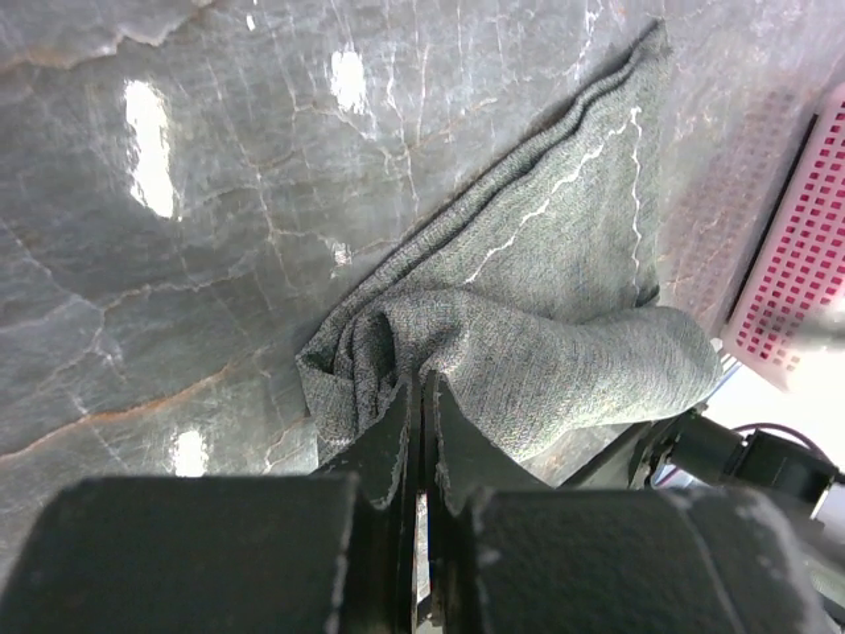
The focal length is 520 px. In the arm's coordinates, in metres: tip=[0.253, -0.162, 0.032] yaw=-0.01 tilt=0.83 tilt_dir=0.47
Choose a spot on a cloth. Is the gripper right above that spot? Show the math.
Cloth: at (523, 296)
Spot straight below the gripper: (384, 358)
Gap right in the image ≈ 0.079 m
Gap up in the image ≈ -0.010 m (measured in the arm's xy plane; from this camera angle, the point appears above the landing spot)
Image right, in the arm's axes = (cos(yaw), sin(yaw)) = (cos(-0.01), sin(-0.01)) = (1.000, -0.010)
Image up, in the arm's axes = (-sin(yaw), cos(yaw)) = (0.010, 1.000)
Move = gap right × image right + gap up × image up = 0.079 × (1.000, -0.010) + (-0.010) × (0.010, 1.000) = (0.079, -0.011) m
Target = tip + move = (0.253, -0.162) + (0.079, -0.011) = (0.332, -0.173) m
Length of the move = √(0.079² + (-0.011)²) = 0.080 m
Lined up (within 0.02 m)? 0.080 ≥ 0.02, so no
